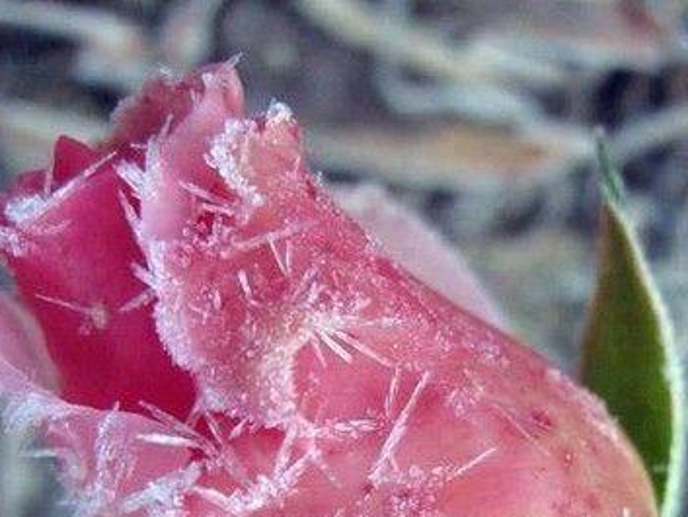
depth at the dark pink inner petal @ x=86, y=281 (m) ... 0.131
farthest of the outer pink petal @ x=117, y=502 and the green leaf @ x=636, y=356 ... green leaf
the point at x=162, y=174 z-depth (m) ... 0.129
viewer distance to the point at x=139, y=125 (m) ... 0.136
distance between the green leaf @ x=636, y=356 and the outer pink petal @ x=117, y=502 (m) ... 0.039
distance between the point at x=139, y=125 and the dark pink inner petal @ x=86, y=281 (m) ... 0.010
